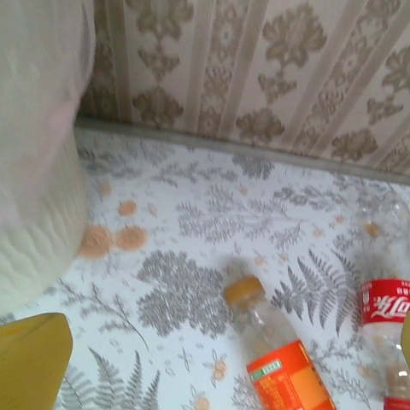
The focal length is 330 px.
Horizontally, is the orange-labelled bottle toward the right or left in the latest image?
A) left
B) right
B) right
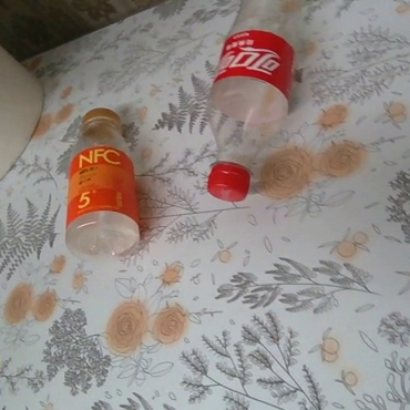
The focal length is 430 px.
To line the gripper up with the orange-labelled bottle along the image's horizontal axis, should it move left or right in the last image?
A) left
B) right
A) left
